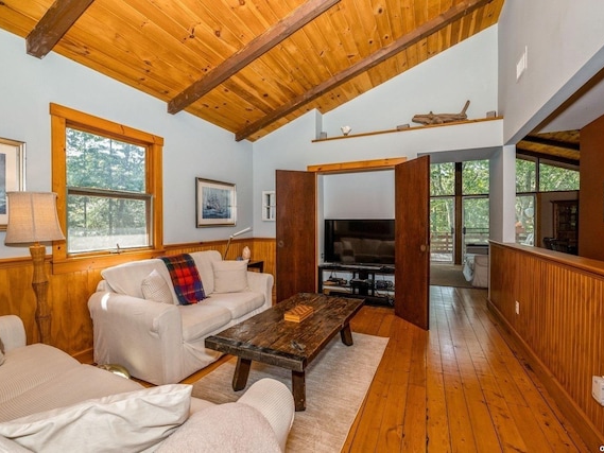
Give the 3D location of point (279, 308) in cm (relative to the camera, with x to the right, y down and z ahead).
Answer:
(-21, 76, 270)

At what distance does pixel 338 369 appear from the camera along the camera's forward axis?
2.42 meters

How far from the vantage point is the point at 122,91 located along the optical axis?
2.94 m

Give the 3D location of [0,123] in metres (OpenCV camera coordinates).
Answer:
(-2.20, -0.75, 2.12)

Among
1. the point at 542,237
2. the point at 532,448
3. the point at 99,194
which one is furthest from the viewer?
the point at 542,237

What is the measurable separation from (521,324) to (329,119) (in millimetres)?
4006

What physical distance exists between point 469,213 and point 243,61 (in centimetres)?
703

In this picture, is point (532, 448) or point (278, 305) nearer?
point (532, 448)

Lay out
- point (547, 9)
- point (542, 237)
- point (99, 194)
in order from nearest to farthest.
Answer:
point (547, 9)
point (99, 194)
point (542, 237)

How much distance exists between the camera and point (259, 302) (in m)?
3.20

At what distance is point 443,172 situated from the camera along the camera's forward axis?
309 inches

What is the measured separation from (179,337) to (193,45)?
260 cm

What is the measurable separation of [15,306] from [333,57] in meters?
4.00

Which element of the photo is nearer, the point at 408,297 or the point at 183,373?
the point at 183,373

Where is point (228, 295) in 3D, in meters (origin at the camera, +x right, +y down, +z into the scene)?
(-0.79, 0.75, 3.13)

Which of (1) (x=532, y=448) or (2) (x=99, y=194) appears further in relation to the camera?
(2) (x=99, y=194)

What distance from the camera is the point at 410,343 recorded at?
117 inches

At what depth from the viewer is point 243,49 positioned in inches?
114

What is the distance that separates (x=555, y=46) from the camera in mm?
2008

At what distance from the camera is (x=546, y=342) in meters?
2.24

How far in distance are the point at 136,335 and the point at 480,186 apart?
817cm

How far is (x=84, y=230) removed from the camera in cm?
272

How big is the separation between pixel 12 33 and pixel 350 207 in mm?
4346
